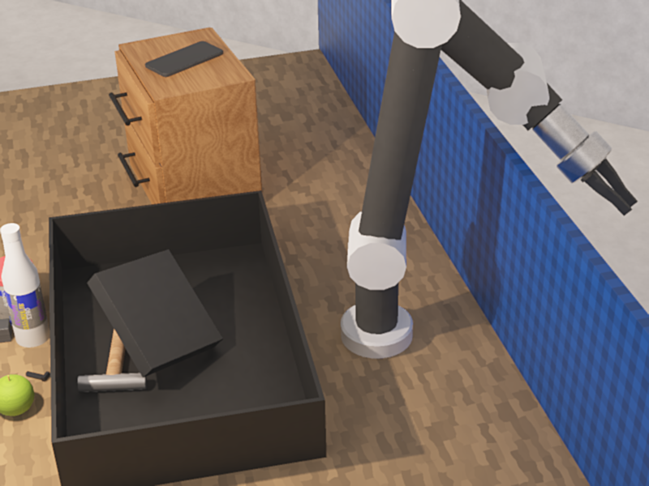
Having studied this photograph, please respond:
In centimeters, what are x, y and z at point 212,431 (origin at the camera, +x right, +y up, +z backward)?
(-16.5, -27.8, -168.1)

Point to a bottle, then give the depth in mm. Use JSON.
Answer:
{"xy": [23, 292], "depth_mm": 1925}

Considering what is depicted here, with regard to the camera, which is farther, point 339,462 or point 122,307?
point 122,307

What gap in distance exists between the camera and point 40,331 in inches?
78.11

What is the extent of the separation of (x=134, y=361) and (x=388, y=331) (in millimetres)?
431

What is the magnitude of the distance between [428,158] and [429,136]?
49mm

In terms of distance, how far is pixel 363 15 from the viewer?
249.3 cm

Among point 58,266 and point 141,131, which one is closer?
point 58,266

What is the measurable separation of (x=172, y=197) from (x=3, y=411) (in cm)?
60.1

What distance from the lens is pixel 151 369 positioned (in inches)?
72.56

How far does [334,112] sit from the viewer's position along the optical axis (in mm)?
2676

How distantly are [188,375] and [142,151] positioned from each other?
579 millimetres

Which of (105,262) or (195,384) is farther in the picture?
(105,262)

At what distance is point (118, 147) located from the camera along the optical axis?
100.91 inches

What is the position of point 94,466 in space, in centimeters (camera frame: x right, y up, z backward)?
(-33.7, -32.8, -167.2)

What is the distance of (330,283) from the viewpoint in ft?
6.98

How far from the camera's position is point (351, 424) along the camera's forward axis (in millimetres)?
1819

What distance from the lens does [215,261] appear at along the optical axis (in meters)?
2.19
